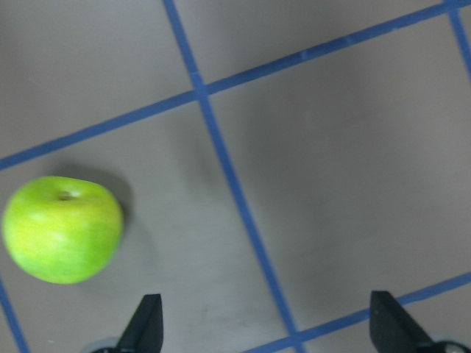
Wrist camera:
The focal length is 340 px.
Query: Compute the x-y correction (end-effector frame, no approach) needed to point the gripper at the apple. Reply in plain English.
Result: That's 14 centimetres to the left and 1 centimetre up.
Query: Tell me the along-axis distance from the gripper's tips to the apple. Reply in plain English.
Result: 10 centimetres from the fingertips.
